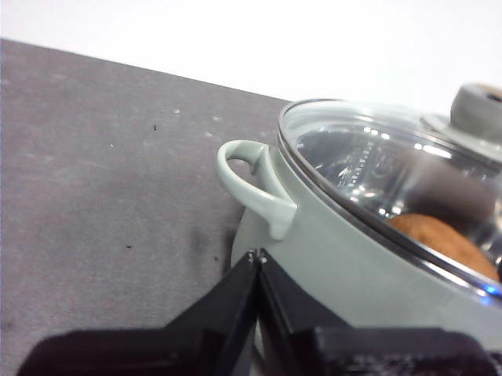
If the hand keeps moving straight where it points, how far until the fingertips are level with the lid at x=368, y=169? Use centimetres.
22.8 centimetres
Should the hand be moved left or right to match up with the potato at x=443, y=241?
right
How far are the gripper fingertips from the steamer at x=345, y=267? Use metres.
0.061 metres
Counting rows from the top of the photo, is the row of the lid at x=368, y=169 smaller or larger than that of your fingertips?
smaller
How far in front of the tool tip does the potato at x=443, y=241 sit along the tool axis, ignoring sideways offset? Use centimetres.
12.5 centimetres
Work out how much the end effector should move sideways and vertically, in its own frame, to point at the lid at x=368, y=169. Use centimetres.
right by 10.8 centimetres and down by 3.4 centimetres
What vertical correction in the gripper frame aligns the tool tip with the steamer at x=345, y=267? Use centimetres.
down by 2.3 centimetres
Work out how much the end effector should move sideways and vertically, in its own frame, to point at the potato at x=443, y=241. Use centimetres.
right by 13.4 centimetres and down by 5.6 centimetres
